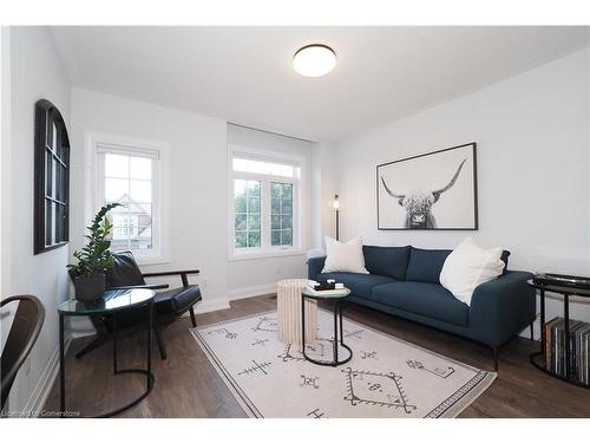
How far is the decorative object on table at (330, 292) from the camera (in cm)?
222.3
